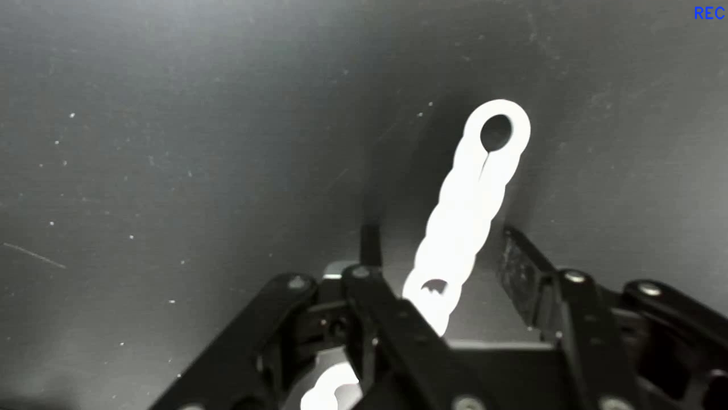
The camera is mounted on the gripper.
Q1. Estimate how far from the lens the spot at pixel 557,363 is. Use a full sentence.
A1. From where the picture was taken, the spot at pixel 557,363 is about 3.6 inches away.

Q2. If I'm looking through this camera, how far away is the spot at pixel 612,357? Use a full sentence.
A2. In this image, the depth of the spot at pixel 612,357 is roughly 3.3 inches.

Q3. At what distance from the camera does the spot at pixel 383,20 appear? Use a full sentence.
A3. The distance from the camera to the spot at pixel 383,20 is 5.6 inches.

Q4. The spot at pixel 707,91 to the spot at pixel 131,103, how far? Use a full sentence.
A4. The actual distance between the spot at pixel 707,91 and the spot at pixel 131,103 is close to 8.3 inches.

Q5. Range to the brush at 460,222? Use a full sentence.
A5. The distance between the lens and the brush at 460,222 is 6.4 inches.

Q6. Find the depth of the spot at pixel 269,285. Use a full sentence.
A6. The range from the camera to the spot at pixel 269,285 is 4.6 inches.

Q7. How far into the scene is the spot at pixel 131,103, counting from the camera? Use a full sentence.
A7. The z-distance from the camera to the spot at pixel 131,103 is 6.1 inches.

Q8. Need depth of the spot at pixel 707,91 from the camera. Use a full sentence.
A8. Measured from the camera, the spot at pixel 707,91 is 6.0 inches away.

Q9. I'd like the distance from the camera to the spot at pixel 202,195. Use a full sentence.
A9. The distance from the camera to the spot at pixel 202,195 comes out to 6.6 inches.

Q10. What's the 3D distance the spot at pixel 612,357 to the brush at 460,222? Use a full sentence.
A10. Taking depth into account, the spot at pixel 612,357 and the brush at 460,222 are 3.3 inches apart.

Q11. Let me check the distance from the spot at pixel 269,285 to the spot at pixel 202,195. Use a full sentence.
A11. The real-world distance between the spot at pixel 269,285 and the spot at pixel 202,195 is approximately 2.7 inches.

